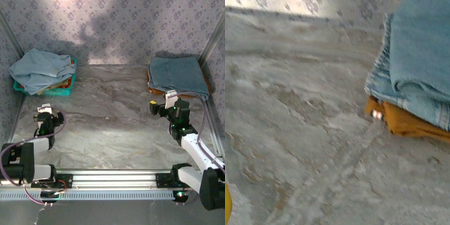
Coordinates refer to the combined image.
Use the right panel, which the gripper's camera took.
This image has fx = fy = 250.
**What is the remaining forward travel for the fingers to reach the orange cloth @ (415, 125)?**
Something like 180 mm.

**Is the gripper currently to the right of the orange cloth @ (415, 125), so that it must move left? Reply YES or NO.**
NO.

